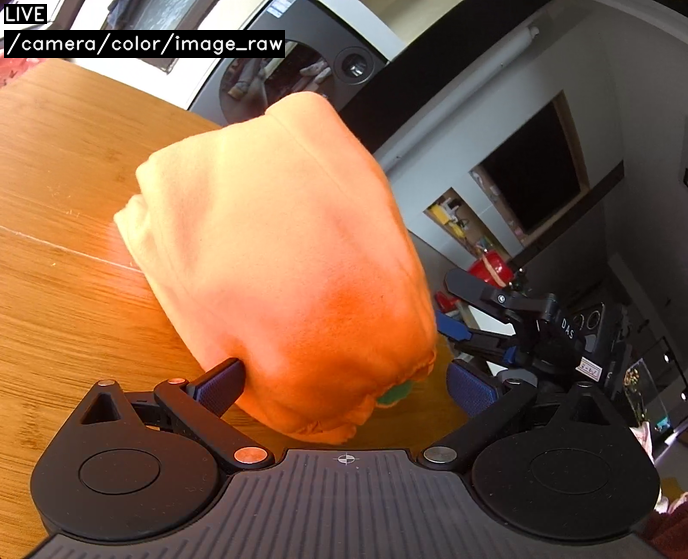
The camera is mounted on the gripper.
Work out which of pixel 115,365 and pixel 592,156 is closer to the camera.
pixel 115,365
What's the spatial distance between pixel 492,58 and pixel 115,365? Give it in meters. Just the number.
2.32
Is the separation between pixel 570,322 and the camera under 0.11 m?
no
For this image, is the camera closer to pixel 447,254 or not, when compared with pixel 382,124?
no
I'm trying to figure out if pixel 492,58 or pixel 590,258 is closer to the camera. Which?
pixel 492,58
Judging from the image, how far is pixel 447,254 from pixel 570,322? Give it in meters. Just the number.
3.42
